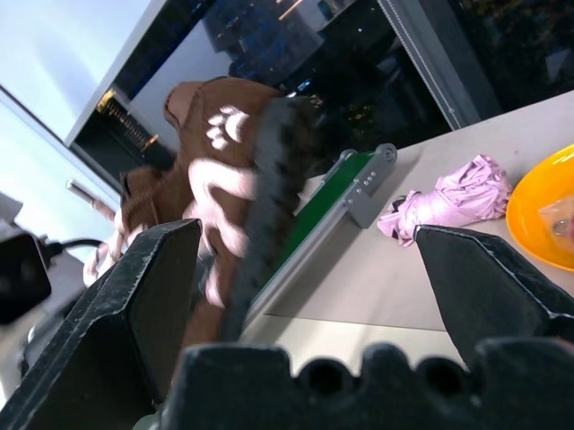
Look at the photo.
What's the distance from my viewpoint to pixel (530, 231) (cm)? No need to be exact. 35 cm
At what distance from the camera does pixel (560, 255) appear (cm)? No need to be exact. 31 cm
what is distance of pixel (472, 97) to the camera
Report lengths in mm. 787 mm
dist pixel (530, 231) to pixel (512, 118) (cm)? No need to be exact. 25 cm
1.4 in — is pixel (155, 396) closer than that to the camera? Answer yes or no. No
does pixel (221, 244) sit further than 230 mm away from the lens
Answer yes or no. No
